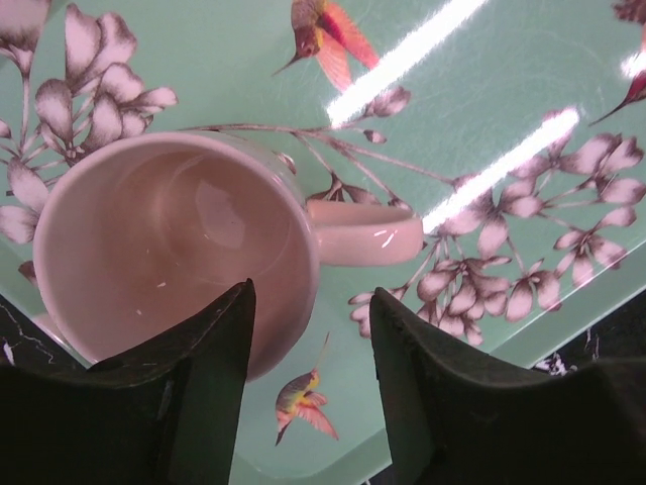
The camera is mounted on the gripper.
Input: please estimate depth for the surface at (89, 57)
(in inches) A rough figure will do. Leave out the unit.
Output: 7
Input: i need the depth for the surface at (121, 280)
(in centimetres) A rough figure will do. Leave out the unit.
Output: 15
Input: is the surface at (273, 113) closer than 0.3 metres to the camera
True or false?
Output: true
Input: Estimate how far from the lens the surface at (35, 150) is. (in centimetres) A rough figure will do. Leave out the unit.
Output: 20
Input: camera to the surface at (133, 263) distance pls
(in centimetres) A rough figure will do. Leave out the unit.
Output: 16
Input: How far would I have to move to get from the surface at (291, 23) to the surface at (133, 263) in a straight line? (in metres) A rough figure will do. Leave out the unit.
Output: 0.13
